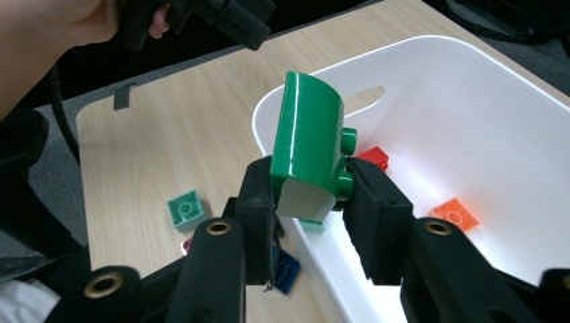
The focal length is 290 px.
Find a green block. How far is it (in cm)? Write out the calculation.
Pixel: (187, 210)
Edges: (172, 219), (200, 206)
Size in pixels = √((200 − 172)² + (219 − 206)²) = 31 px
Physical size ≈ 3.0 cm
Depth = focal length × physical size / size in pixels = 290 × 3.0 / 31 = 28.1 cm
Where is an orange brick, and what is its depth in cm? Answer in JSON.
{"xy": [452, 211], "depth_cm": 27.1}
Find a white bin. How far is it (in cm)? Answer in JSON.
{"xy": [469, 129], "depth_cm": 24.5}
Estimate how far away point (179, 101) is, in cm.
41.6
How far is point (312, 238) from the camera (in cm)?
29.1
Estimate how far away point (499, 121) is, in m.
0.220
